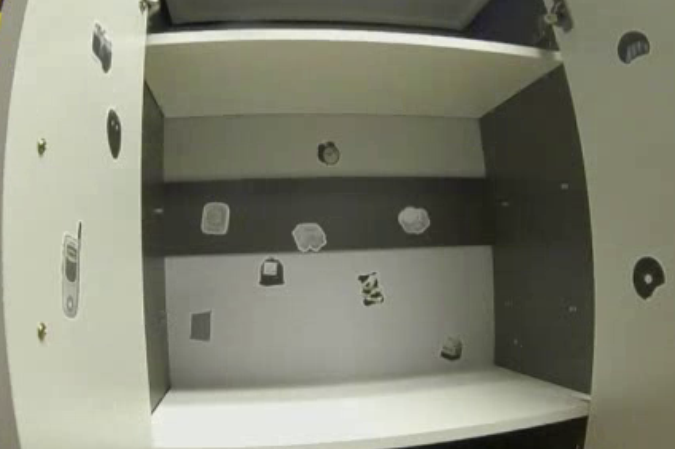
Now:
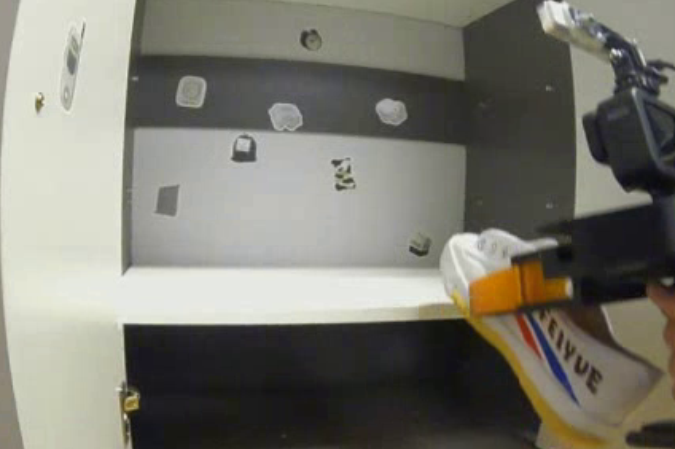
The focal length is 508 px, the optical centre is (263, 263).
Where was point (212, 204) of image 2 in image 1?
[244, 327]
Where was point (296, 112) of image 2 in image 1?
[320, 231]
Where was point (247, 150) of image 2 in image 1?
[274, 273]
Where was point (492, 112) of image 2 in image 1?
[514, 209]
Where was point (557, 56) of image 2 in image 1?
[569, 151]
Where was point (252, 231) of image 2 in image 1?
[285, 348]
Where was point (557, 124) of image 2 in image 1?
[575, 226]
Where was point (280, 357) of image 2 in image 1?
out of view
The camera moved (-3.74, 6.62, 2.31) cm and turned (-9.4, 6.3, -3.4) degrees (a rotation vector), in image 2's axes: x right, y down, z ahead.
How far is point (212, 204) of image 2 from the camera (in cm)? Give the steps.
Match in image 1: (244, 327)
Lens distortion: too large to triangulate
Depth ≈ 67.7 cm
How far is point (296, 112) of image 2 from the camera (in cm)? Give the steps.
Match in image 1: (320, 231)
Lens distortion: too large to triangulate
Depth ≈ 67.0 cm
